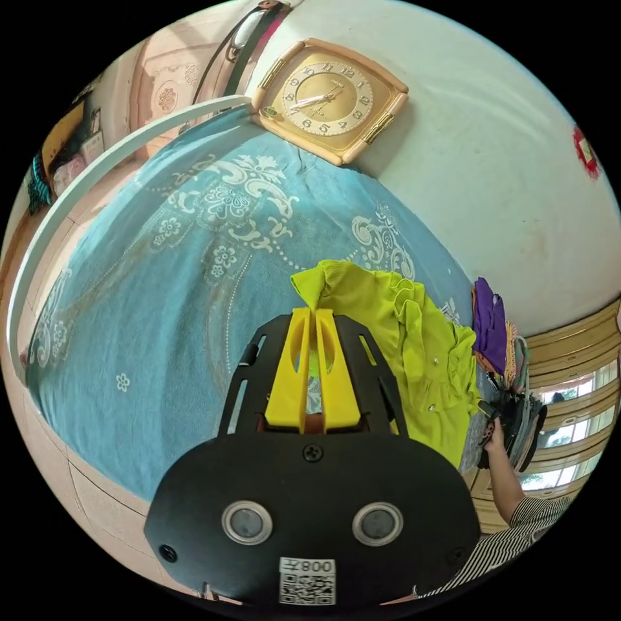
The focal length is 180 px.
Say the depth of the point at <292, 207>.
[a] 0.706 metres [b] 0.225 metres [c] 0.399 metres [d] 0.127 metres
c
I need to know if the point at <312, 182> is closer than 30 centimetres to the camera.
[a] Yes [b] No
b
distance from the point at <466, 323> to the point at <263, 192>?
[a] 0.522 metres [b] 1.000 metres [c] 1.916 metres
b
